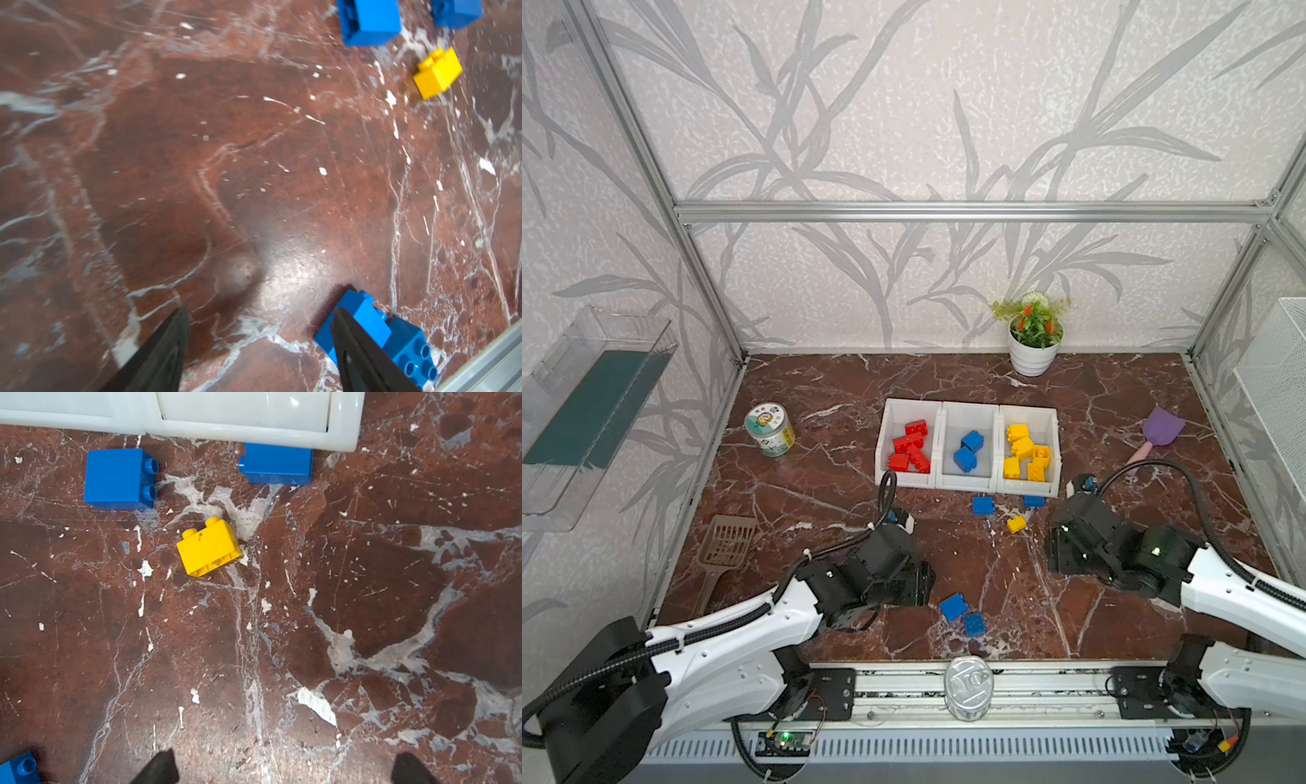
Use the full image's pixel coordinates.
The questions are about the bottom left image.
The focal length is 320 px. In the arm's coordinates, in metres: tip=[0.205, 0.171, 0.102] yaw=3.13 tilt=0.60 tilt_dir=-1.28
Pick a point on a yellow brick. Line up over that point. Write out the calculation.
Yellow brick: pixel (209, 545)
Where the gripper would land: (310, 691)
Offset right in the picture ~ -0.056 m
Offset up in the picture ~ 0.078 m
Picture right, in the arm's axes = (cos(yaw), sin(yaw)) = (cos(3.13), sin(3.13)) = (-1.000, 0.012)
Picture up, in the arm's axes = (-sin(yaw), cos(yaw)) = (-0.012, -1.000)
Move = offset right * picture right + offset up * picture up = -0.056 * (-1.000, 0.012) + 0.078 * (-0.012, -1.000) = (0.055, -0.079) m
Goal = tip + move = (0.205, 0.171) + (0.055, -0.079) = (0.260, 0.092) m
Distance to move = sqrt(0.055**2 + (-0.079)**2) = 0.096 m
Already lined up (within 0.02 m)? 0.096 >= 0.02, so no
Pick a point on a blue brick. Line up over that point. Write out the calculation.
Blue brick: pixel (118, 479)
Where the gripper would land: (310, 691)
Offset right in the picture ~ -0.115 m
Offset up in the picture ~ 0.120 m
Picture right, in the arm's axes = (cos(yaw), sin(yaw)) = (cos(3.13), sin(3.13)) = (-1.000, 0.012)
Picture up, in the arm's axes = (-sin(yaw), cos(yaw)) = (-0.012, -1.000)
Move = offset right * picture right + offset up * picture up = -0.115 * (-1.000, 0.012) + 0.120 * (-0.012, -1.000) = (0.114, -0.121) m
Goal = tip + move = (0.205, 0.171) + (0.114, -0.121) = (0.319, 0.050) m
Distance to move = sqrt(0.114**2 + (-0.121)**2) = 0.166 m
Already lined up (within 0.02 m)? 0.166 >= 0.02, so no
